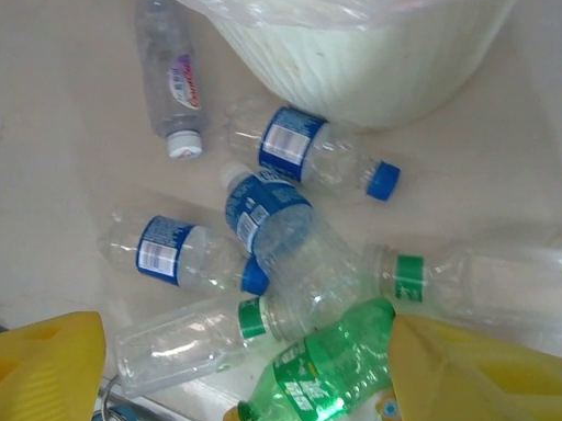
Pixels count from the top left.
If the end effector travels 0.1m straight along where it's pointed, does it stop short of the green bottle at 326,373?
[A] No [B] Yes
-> [B]
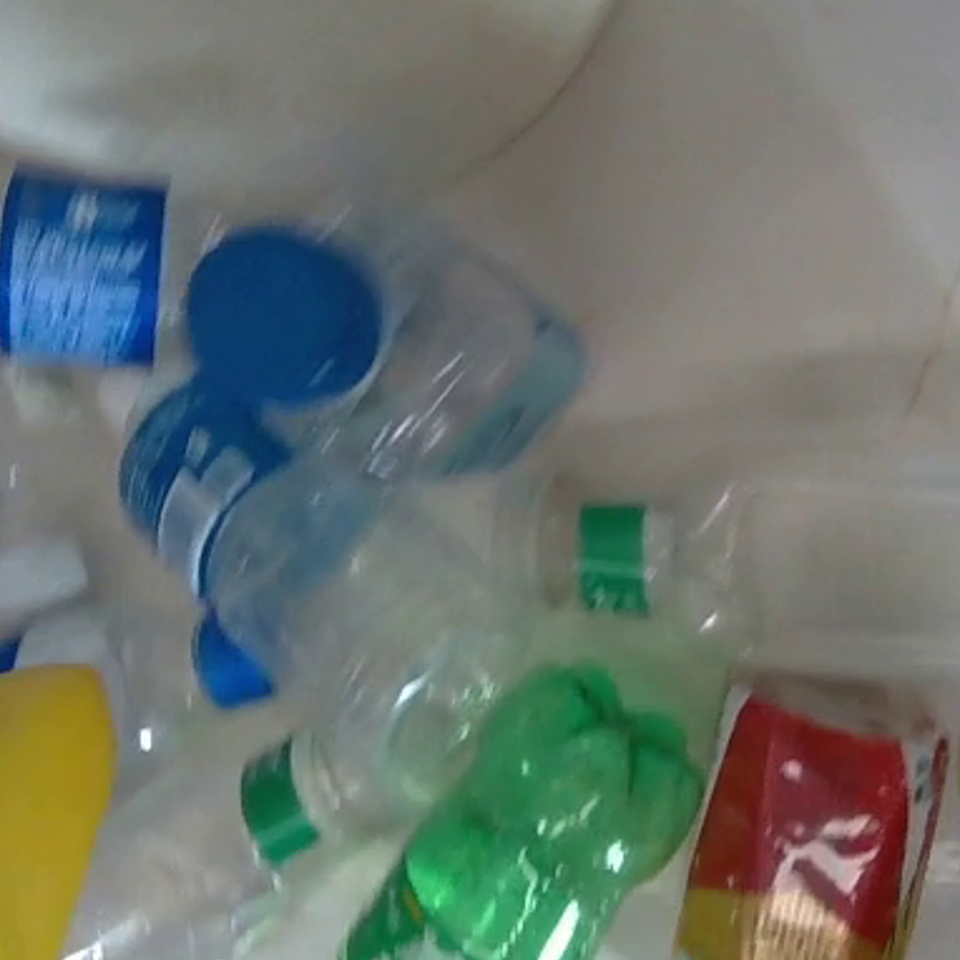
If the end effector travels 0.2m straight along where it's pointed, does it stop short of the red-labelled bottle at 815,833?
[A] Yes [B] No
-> [B]
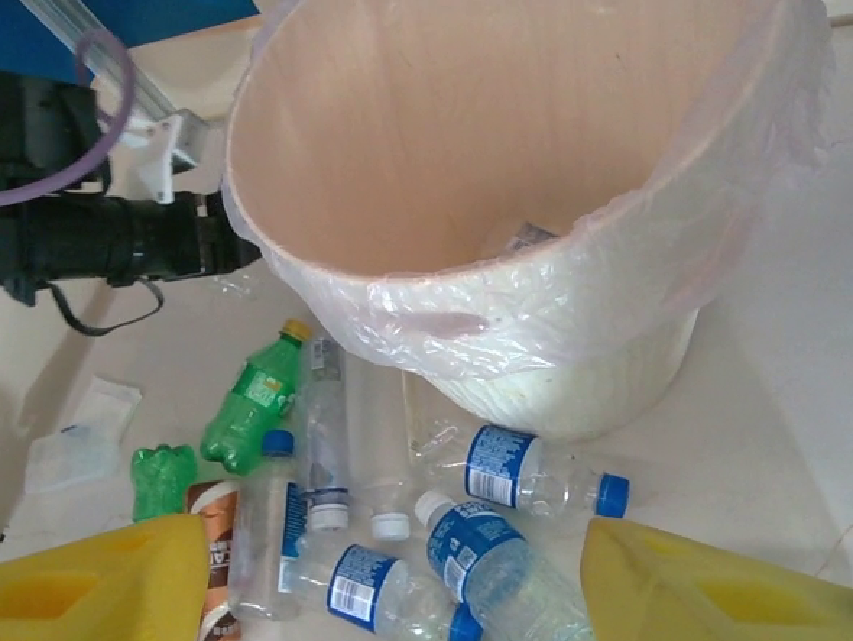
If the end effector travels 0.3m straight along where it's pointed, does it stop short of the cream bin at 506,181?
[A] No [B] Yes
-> [B]
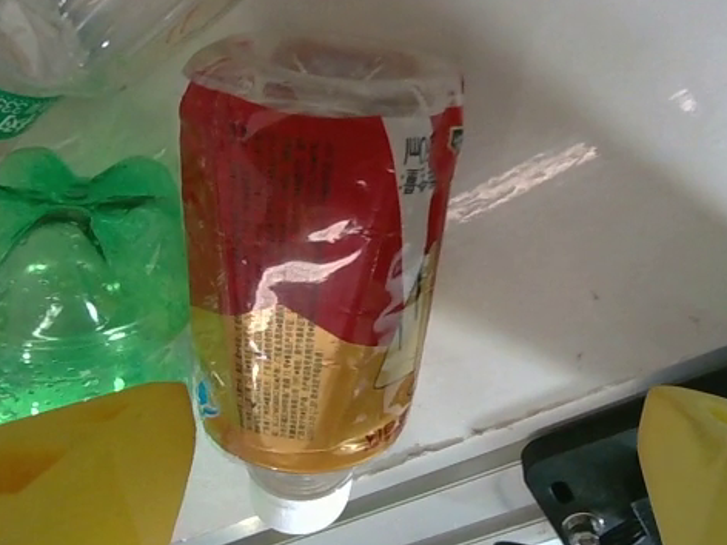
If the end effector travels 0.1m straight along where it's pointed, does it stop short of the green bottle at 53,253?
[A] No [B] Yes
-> [A]
